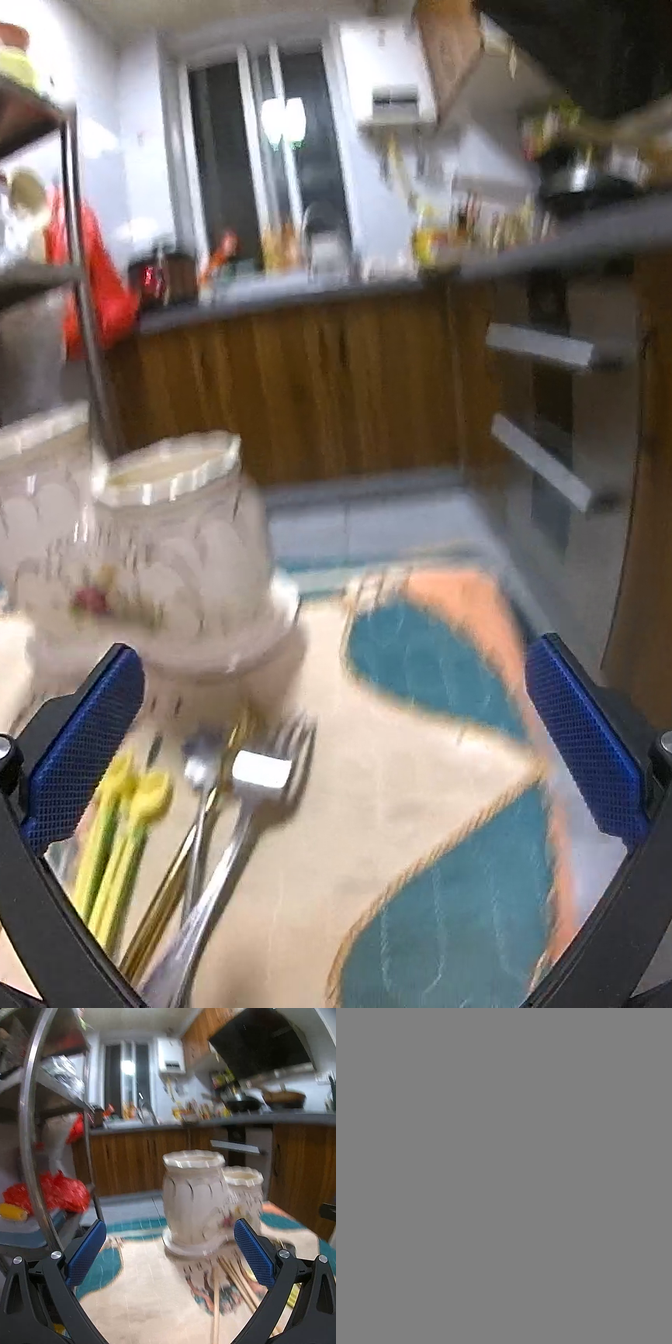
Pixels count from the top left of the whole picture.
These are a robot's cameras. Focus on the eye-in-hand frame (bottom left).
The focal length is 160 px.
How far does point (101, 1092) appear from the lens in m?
1.850

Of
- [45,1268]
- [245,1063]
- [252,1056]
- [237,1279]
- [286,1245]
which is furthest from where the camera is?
[245,1063]

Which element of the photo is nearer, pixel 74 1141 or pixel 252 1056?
pixel 252 1056

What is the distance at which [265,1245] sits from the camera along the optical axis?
72mm

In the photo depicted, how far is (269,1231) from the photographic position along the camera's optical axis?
0.260 meters

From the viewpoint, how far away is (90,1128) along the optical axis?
4.621 ft

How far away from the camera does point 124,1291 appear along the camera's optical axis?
0.531ft

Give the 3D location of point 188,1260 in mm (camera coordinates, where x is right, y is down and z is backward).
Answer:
(32, 131, -220)

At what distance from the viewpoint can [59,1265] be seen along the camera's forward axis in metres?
0.056

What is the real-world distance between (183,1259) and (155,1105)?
207.6 cm

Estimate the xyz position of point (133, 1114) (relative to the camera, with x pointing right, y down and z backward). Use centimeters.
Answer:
(-45.4, -81.0, -197.1)

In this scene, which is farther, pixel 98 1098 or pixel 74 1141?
pixel 98 1098

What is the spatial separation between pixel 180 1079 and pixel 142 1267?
7.429 ft

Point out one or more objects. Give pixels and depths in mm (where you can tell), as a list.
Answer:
- black range hood (261, 1041)
- grey countertop (274, 1118): 552 mm

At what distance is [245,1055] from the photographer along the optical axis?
0.953m

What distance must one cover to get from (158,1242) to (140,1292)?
111mm

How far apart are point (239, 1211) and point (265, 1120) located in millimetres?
608

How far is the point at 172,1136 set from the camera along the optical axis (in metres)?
1.562
